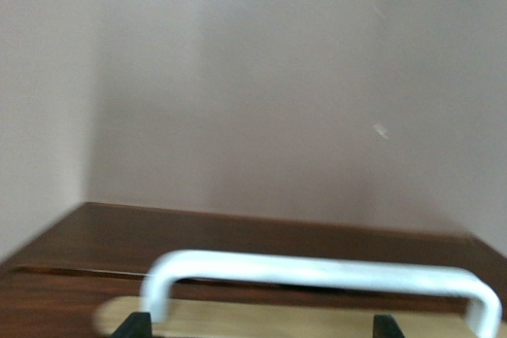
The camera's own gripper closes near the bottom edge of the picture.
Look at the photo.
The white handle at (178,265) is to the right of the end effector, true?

no

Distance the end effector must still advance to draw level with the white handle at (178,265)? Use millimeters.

7 mm

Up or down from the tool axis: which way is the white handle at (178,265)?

up

